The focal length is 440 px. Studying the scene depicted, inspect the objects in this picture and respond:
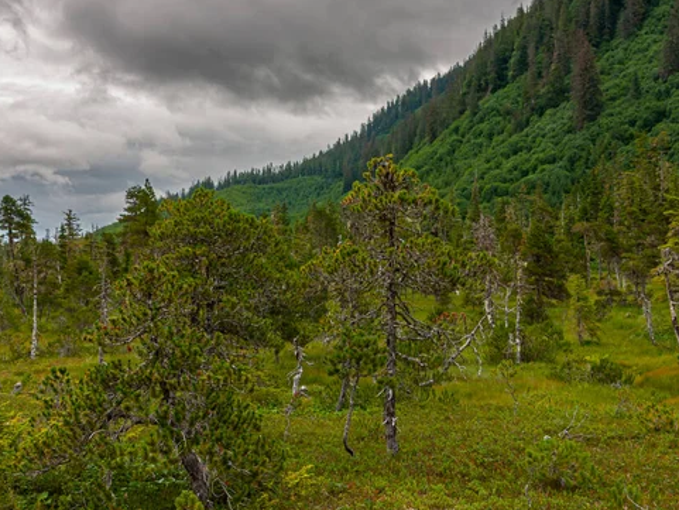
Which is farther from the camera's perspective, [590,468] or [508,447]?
[508,447]

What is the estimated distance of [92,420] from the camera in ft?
27.9

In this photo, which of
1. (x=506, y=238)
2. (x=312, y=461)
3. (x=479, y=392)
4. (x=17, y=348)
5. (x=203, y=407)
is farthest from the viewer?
(x=506, y=238)

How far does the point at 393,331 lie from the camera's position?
13033mm

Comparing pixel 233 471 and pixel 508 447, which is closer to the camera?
pixel 233 471

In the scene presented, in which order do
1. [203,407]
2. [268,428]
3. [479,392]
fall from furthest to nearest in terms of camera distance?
[479,392] → [268,428] → [203,407]

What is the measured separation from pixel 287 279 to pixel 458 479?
883 centimetres

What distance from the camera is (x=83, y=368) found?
28.9 meters

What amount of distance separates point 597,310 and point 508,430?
27.0 meters

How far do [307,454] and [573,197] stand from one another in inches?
2843

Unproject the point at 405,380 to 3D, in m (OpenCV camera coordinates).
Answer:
(2.96, 5.63, 19.58)

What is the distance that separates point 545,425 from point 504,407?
356cm

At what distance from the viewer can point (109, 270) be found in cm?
4489

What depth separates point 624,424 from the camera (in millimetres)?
17065

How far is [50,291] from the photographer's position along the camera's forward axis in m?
48.0

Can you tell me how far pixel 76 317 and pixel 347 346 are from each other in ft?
114

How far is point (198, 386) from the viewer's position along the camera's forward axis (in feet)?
28.9

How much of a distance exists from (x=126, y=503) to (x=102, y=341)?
3530 mm

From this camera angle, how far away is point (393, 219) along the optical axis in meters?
13.1

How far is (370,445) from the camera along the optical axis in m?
14.8

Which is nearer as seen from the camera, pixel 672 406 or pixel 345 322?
pixel 345 322

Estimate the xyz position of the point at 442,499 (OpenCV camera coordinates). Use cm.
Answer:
(229, 543, 973)

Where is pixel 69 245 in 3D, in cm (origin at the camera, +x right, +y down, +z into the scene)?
(-3803, -138, 6131)
